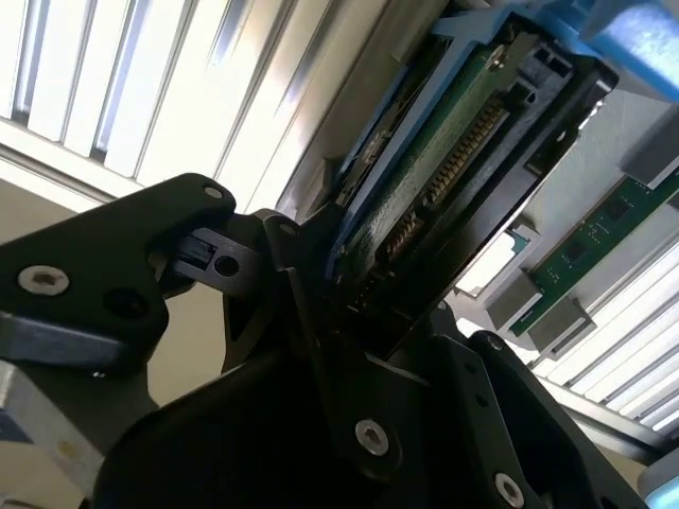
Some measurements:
Operator: Compare the depth of point <349, 392> and point <439, 104>. Which is farther?
Robot: point <439, 104>
Operator: How far does point <617, 146> lie from the point of view of this shot? (Unit: centimetres)
Robot: 21.5
Operator: How much distance separates the camera from point <587, 321>? (Unit: centimetres)
Robot: 24.8
Operator: How far from the camera would you say point <351, 129> is? (Unit: centimetres)
Robot: 21.7
